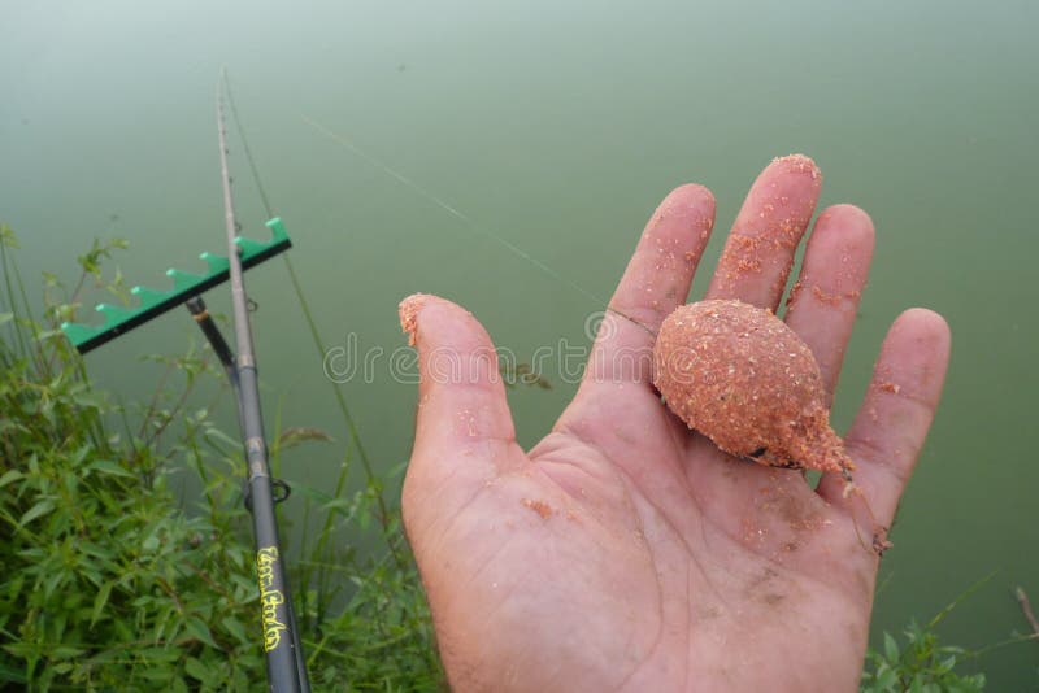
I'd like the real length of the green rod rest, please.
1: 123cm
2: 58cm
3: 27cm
3

